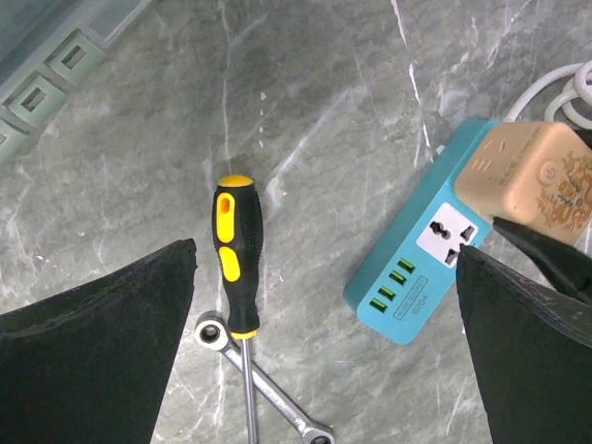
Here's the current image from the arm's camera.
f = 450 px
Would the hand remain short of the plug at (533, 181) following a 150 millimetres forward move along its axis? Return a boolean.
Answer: False
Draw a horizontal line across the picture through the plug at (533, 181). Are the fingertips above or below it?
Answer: Below
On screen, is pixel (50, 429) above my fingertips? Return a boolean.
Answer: False
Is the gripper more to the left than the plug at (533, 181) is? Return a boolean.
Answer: True
